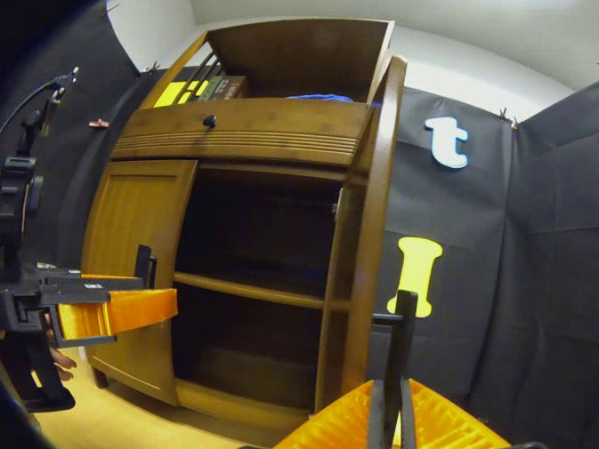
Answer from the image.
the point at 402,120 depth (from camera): 103.5 centimeters
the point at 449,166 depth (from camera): 97.2 centimeters
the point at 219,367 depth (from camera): 67.4 centimeters
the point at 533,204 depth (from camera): 76.6 centimeters
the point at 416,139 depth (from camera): 101.1 centimeters
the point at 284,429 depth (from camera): 40.5 centimeters
